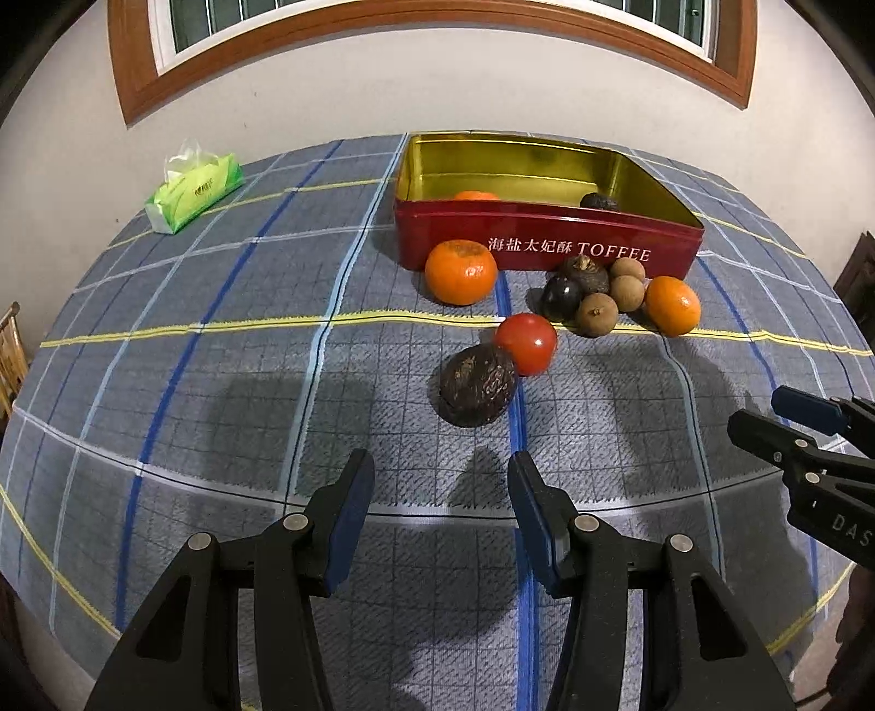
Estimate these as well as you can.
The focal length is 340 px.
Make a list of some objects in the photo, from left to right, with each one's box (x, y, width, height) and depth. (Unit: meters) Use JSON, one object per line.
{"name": "green tissue pack", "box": [145, 141, 99, 93], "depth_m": 0.298}
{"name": "red toffee tin box", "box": [395, 132, 309, 147], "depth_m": 0.177}
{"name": "orange tangerine", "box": [424, 240, 74, 66], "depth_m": 0.178}
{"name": "dark brown passion fruit", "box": [438, 344, 80, 83], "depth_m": 0.137}
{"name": "red tomato", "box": [494, 313, 63, 63], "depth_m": 0.152}
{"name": "black plum", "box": [540, 274, 45, 48], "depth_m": 0.178}
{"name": "brown longan", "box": [577, 293, 42, 44], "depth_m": 0.165}
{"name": "orange tangerine", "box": [644, 276, 57, 61], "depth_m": 0.164}

